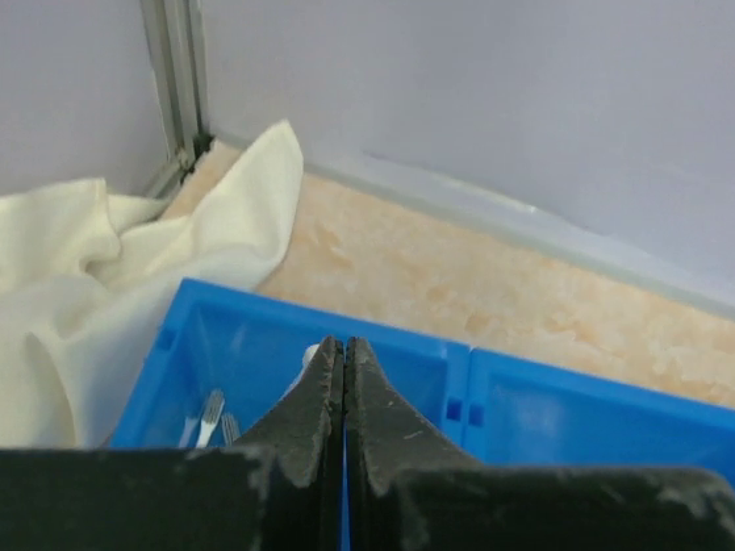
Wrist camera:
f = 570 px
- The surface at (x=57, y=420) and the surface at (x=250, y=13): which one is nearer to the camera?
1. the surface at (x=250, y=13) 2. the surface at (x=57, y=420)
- 2
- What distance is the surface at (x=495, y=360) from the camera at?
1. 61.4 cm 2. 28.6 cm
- 2
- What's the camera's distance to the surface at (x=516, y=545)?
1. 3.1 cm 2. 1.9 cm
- 1
